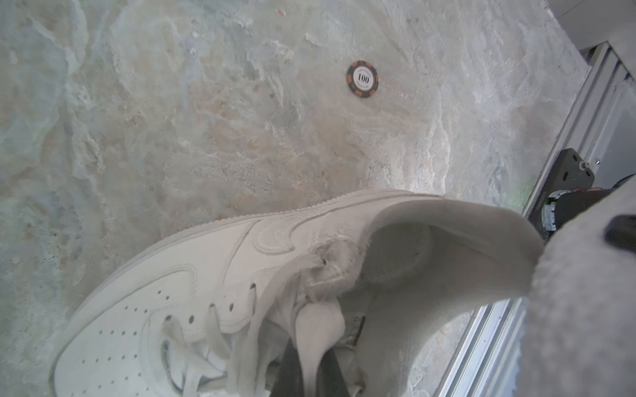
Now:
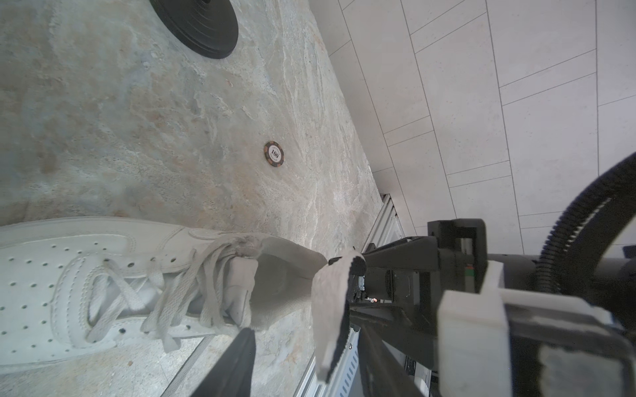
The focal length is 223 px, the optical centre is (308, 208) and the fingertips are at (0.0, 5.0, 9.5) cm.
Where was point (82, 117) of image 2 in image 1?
[165, 141]
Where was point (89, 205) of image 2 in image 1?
[197, 218]
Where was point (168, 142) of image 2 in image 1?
[238, 128]
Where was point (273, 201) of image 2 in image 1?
[375, 146]
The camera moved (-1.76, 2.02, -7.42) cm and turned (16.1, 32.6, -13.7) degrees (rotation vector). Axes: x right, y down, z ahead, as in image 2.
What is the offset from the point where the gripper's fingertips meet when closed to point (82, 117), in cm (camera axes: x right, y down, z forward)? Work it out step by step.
In image 1: (165, 141)
Lens distortion: small
Corrected for the turn = (165, 141) rotated by (-16.1, -32.6, 13.7) degrees = (-87, 103)
Shift in x = -87 - 82 = -169 px
Pixels from centre = -87 - 308 = -395 px
Depth = (focal length * move right - pixels from centre * move ahead) / shift = (223 * (-1.76) - (-395) * (-7.42)) / (-169) = (-392.48 - 2930.9) / (-169) = -3323.38 / (-169) = 19.7 cm
Right of the camera ~ -20.0 cm
Down from the camera ~ -7.6 cm
Offset = (right, down, depth) - fingertips = (-20.0, -7.6, 19.7) - (0.0, 5.0, 9.5) = (-20.0, -12.6, 10.2) cm
Between the fingers? no
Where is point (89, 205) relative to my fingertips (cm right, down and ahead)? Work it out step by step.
In image 1: (197, 218)
Lens distortion: small
Corrected for the turn = (197, 218) rotated by (-16.1, -32.6, 13.7) degrees = (-89, 244)
Shift in x = -89 - 89 = -178 px
Pixels from centre = -89 - 308 = -397 px
Depth = (focal length * move right - pixels from centre * move ahead) / shift = (223 * (-1.76) - (-397) * (-7.42)) / (-178) = (-392.48 - 2945.74) / (-178) = -3338.22 / (-178) = 18.8 cm
Right of the camera = (x - centre x) * depth / focal length = (89 - 308) * 18.8 / 223 = -18.5 cm
Down from the camera = (y - centre y) * depth / focal length = (205 - 208) * 18.8 / 223 = -0.3 cm
Offset = (right, down, depth) - fingertips = (-18.5, -0.3, 18.8) - (0.0, 5.0, 9.5) = (-18.5, -5.3, 9.3) cm
Between the fingers? no
